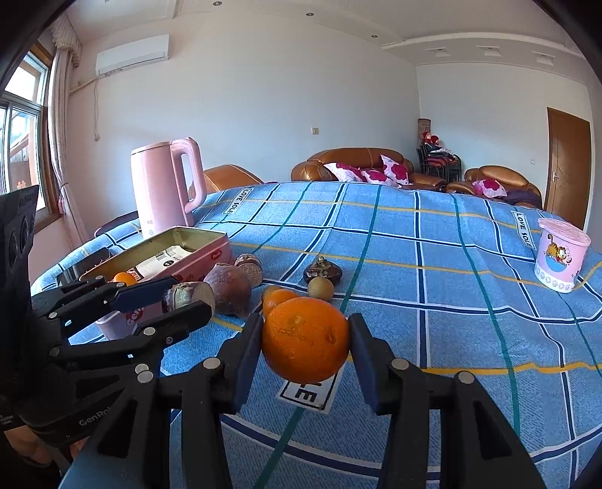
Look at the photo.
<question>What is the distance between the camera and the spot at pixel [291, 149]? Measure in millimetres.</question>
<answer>approx. 2515 millimetres</answer>
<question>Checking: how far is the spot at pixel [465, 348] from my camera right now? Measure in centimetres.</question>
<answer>approx. 14 centimetres</answer>
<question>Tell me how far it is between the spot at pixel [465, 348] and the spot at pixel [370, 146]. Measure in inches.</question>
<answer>approx. 139 inches</answer>
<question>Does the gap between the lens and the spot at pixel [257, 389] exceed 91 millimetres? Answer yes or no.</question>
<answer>yes</answer>
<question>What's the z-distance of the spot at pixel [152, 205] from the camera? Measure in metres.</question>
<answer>approx. 0.41 metres</answer>
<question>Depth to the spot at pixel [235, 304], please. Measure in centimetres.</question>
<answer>approx. 20 centimetres</answer>
